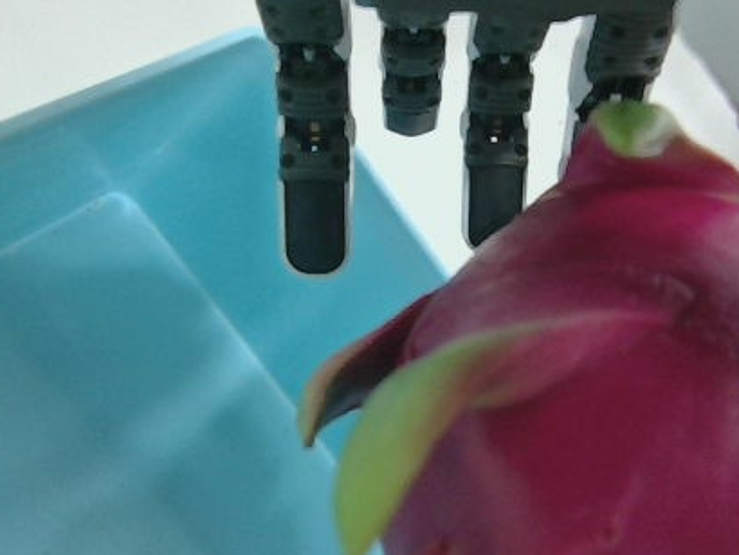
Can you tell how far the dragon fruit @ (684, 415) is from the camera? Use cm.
roughly 8.7 centimeters
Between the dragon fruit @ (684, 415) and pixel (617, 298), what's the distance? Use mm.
roughly 15 millimeters
